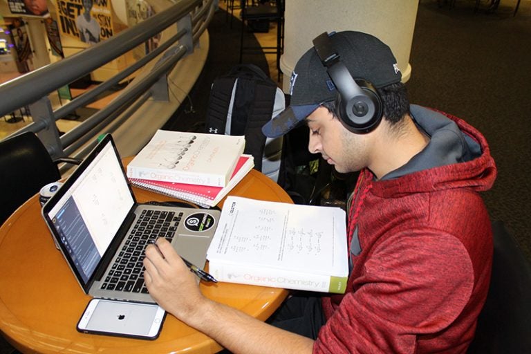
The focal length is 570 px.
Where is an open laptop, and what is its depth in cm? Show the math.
Pixel: (118, 227)
Endpoints: (50, 198), (204, 264)
Span in pixels = √((204 - 50)² + (264 - 198)²) = 168 px
Physical span ≈ 32.5 cm
Depth = focal length × physical span / span in pixels = 570 × 32.5 / 168 = 110.3 cm
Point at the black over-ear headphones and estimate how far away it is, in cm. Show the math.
Pixel: (350, 90)
Endpoints: (318, 36), (373, 128)
Span in pixels = √((373 - 318)² + (128 - 36)²) = 107 px
Physical span ≈ 18.9 cm
Depth = focal length × physical span / span in pixels = 570 × 18.9 / 107 = 100.7 cm
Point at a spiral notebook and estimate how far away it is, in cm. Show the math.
Pixel: (198, 191)
Endpoints: (132, 184), (254, 166)
Span in pixels = √((254 - 132)² + (184 - 166)²) = 123 px
Physical span ≈ 27.9 cm
Depth = focal length × physical span / span in pixels = 570 × 27.9 / 123 = 129.3 cm
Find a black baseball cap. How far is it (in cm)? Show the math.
Pixel: (320, 82)
Endpoints: (262, 126), (385, 45)
Span in pixels = √((385 - 262)² + (126 - 45)²) = 147 px
Physical span ≈ 26.8 cm
Depth = focal length × physical span / span in pixels = 570 × 26.8 / 147 = 103.9 cm
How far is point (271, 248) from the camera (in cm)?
109.5
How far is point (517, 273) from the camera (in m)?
1.015
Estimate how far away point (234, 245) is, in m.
1.101
